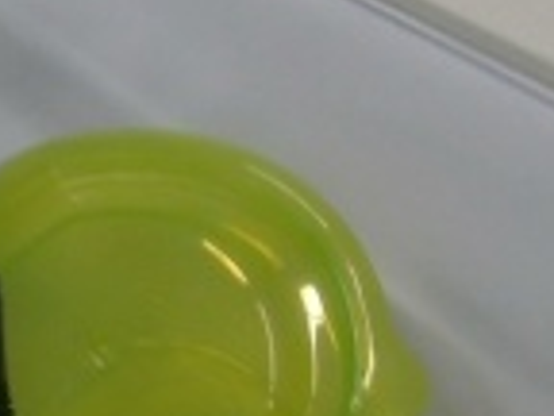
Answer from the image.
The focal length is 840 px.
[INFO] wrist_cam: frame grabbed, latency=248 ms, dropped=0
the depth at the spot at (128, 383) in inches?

approx. 6.0 inches

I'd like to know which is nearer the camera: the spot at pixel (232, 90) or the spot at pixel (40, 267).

the spot at pixel (40, 267)

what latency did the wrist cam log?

248 ms

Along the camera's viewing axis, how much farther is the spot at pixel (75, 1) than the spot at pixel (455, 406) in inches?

approx. 4.6 inches

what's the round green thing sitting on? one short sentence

The round green item is sitting on a smooth grey surface.

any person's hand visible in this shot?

No, no hand visible.

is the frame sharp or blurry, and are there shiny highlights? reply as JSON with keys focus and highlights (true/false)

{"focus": "blurry", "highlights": true}

